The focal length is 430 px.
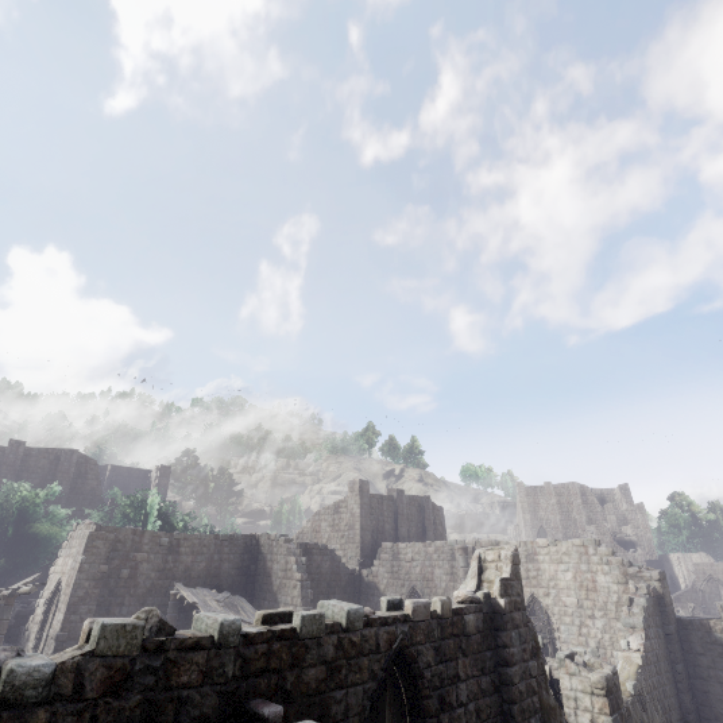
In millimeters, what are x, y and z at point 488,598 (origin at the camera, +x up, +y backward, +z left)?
(-6036, -11024, -3173)

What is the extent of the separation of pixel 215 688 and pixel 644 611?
20.6 meters

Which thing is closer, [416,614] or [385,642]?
[385,642]

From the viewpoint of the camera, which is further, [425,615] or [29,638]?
[29,638]

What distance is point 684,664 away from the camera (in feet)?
66.1

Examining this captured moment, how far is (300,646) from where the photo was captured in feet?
22.2

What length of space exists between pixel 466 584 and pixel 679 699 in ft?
49.4

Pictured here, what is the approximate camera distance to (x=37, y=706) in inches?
174

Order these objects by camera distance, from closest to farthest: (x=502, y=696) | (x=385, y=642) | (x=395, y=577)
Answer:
(x=385, y=642) < (x=502, y=696) < (x=395, y=577)

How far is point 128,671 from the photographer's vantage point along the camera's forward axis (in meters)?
5.08

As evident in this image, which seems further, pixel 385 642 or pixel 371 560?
pixel 371 560

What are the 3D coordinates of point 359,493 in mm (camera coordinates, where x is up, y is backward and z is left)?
(-11205, -35925, 267)

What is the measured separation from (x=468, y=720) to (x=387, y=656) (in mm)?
3043

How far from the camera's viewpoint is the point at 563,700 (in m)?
14.1

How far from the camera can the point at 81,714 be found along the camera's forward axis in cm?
464

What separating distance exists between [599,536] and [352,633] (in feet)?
252

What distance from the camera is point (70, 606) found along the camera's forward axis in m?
19.7

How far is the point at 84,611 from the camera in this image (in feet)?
65.7

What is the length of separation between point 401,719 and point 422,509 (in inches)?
1374

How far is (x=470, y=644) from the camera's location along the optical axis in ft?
32.9

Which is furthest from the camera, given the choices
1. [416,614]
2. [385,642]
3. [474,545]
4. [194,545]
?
[474,545]

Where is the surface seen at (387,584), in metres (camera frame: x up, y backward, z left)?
(-16.38, -31.34, -1.82)

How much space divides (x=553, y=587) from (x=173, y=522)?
3011cm
